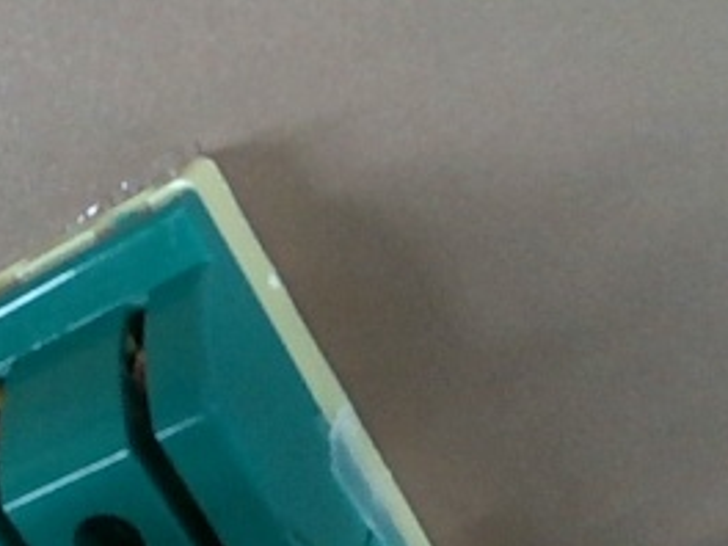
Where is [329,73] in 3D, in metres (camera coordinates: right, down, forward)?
(-0.005, -0.027, 0.149)

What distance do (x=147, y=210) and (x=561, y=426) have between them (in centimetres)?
7.0

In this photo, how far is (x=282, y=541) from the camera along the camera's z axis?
0.388 feet

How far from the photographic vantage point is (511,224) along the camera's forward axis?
0.154 m

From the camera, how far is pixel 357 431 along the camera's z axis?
0.510 feet

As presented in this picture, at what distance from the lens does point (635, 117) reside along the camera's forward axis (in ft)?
0.490

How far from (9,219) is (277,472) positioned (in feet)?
0.207

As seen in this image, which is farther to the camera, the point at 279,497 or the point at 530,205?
the point at 530,205

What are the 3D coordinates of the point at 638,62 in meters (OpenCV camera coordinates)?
(0.035, -0.027, 0.147)

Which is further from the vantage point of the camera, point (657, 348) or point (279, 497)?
point (657, 348)

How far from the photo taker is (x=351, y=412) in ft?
0.515

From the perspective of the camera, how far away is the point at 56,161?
0.502 feet

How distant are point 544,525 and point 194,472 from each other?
7.2cm

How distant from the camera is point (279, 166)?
0.500 feet

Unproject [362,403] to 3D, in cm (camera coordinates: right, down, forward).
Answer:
(0.0, 2.0, 16.2)

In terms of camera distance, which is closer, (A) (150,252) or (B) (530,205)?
(A) (150,252)

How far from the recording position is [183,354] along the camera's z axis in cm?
12.0

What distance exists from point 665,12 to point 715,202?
0.026 metres

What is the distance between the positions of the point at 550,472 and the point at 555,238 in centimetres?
3.7

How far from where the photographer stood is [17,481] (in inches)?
4.66
